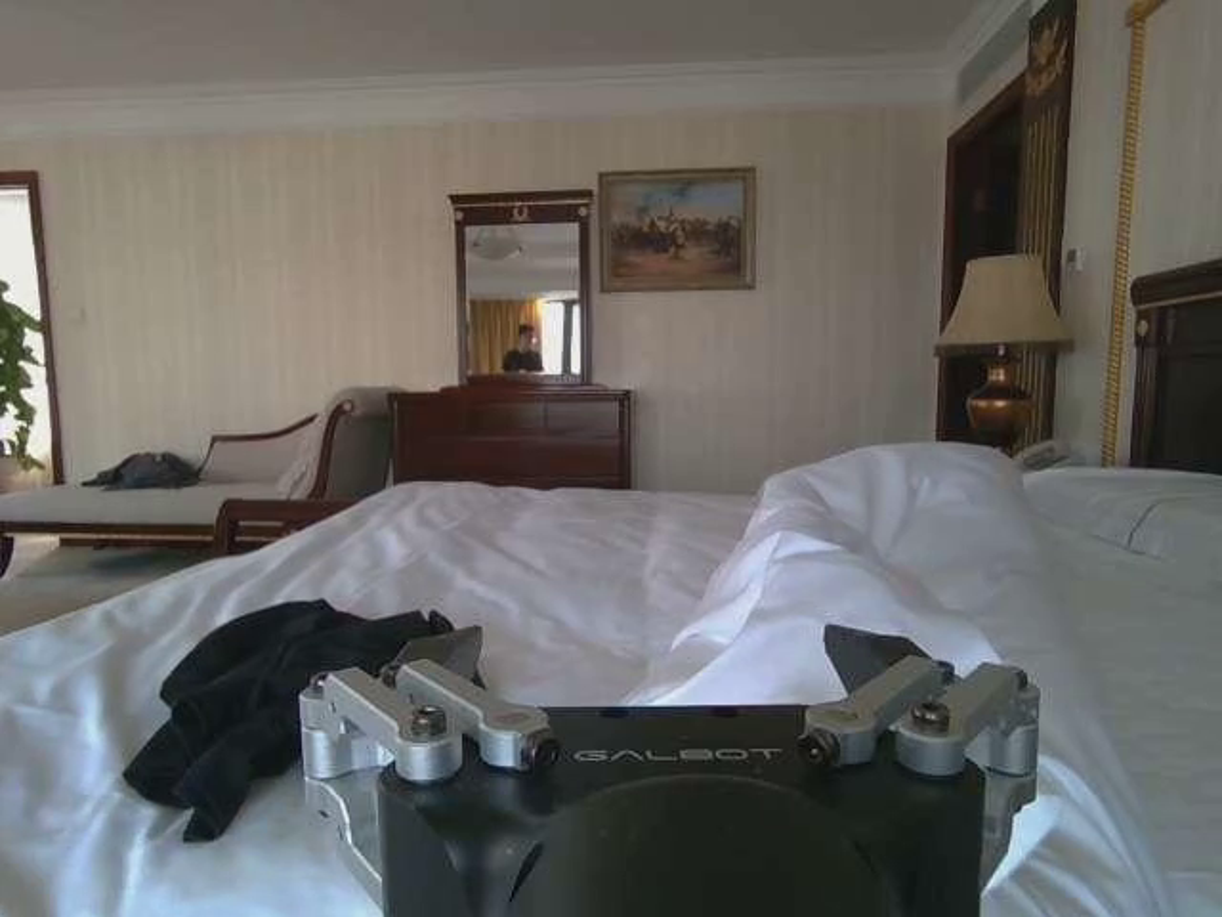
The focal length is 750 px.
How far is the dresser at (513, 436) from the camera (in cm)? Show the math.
Real span ≈ 112.4 cm
Opposite edges: (394, 436), (631, 436)
Apparent span = 631 - 394 = 237 px
Distance from the camera = focal length * real span / apparent span = 750 * 112.4 / 237 = 355.7 cm
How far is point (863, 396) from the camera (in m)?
3.844
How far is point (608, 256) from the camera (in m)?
3.860
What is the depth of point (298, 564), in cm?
120.1
